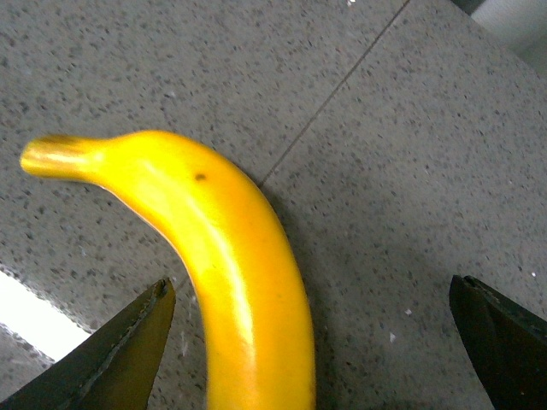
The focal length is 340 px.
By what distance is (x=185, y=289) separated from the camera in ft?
0.482

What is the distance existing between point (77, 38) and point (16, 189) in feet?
0.259

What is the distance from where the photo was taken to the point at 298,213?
164 mm

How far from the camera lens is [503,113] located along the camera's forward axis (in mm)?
201

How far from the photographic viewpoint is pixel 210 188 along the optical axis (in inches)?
4.84

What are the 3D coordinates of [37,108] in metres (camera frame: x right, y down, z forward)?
(-0.108, -0.046, 0.154)

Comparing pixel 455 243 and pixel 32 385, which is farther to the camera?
pixel 455 243

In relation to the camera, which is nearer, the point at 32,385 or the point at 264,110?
the point at 32,385

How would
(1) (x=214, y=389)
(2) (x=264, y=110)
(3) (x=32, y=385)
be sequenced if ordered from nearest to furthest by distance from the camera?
1. (3) (x=32, y=385)
2. (1) (x=214, y=389)
3. (2) (x=264, y=110)

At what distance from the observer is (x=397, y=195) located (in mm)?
176

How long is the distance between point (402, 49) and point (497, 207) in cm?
10.6

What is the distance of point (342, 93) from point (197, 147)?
94 millimetres

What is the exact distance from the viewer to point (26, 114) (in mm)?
153

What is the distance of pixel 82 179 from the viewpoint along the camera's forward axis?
0.442ft

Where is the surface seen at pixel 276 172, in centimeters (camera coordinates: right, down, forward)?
(0.1, -1.8, 16.7)

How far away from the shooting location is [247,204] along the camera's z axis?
0.125 meters

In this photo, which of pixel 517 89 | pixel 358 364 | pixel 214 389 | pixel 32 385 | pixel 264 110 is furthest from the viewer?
pixel 517 89

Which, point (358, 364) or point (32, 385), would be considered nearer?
point (32, 385)

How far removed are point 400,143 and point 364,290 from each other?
8.2cm

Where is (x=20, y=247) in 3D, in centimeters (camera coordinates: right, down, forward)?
(-10.6, 1.6, 14.0)

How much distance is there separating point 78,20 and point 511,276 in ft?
0.839

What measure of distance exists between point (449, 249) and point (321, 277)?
7.0 centimetres

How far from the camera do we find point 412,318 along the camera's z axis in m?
0.160
